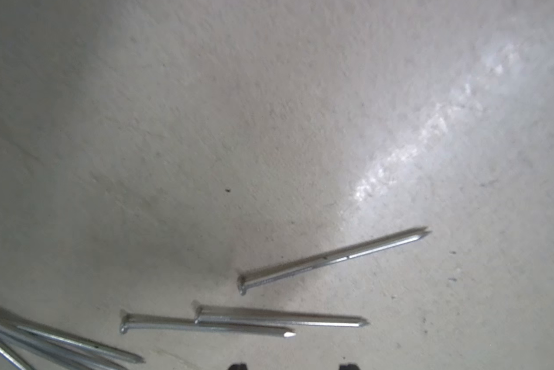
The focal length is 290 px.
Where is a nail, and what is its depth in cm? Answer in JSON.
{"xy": [264, 276], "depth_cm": 11.7}
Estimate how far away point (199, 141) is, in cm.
9.3
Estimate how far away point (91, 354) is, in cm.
13.6
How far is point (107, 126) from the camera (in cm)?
9.0
